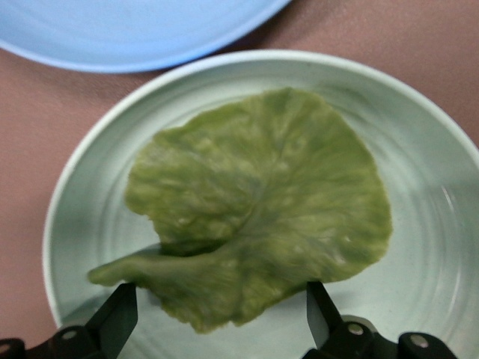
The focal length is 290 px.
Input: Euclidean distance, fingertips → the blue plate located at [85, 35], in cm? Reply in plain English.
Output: 13.9 cm.
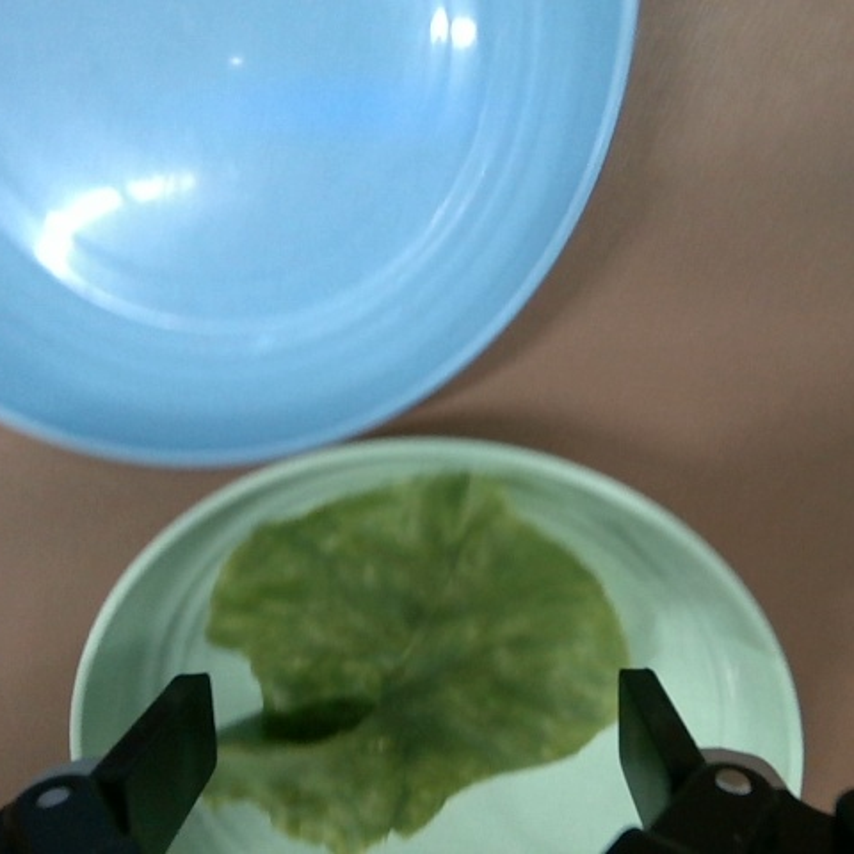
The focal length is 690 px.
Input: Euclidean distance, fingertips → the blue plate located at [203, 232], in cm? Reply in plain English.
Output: 12.3 cm.
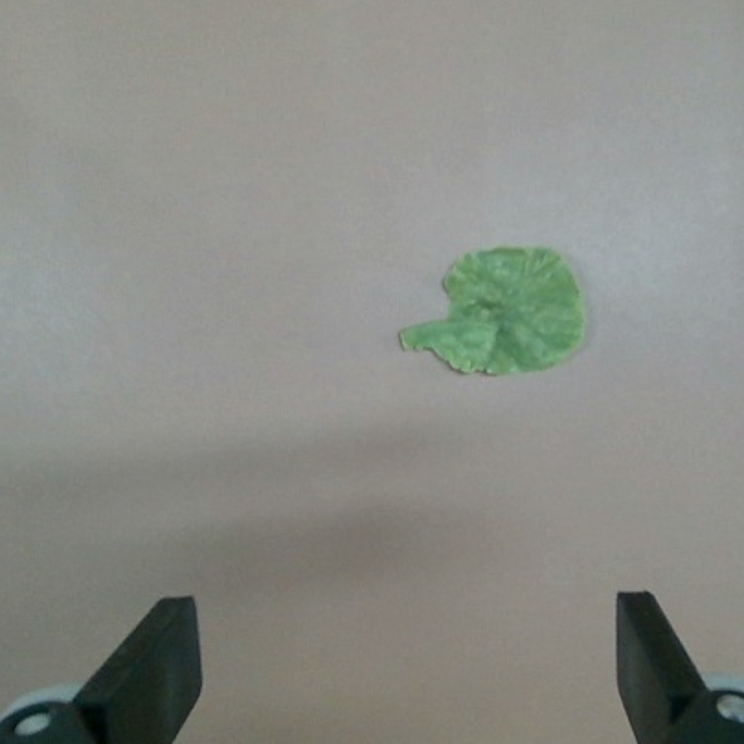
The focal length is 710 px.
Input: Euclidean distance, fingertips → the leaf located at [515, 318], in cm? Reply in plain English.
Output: 42.0 cm.
